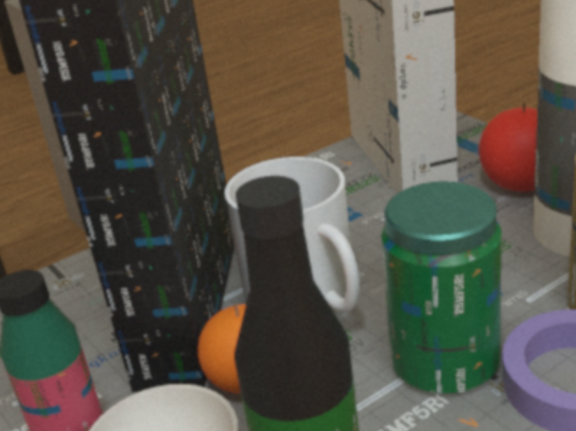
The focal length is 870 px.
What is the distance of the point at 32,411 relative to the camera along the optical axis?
0.555 meters

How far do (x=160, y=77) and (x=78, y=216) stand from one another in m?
2.016

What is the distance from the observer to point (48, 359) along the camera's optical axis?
535mm

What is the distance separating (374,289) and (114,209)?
0.247 m

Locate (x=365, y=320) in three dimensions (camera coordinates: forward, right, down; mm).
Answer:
(682, 61, 83)

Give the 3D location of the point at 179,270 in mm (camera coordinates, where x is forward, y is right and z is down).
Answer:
(590, -72, 37)

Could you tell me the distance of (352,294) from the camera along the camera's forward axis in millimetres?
633

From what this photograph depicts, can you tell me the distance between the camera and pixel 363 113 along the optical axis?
0.902 meters

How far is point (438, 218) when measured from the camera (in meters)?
0.550

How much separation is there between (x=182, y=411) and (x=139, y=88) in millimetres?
220

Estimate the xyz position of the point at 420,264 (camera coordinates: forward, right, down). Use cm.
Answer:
(54.3, 8.3, 3.1)

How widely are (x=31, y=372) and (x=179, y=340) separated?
11.2 cm

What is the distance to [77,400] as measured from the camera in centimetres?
55.9

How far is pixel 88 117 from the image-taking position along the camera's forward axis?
53.0cm

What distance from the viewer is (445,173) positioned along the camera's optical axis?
82.8cm

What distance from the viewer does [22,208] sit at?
271.3 cm
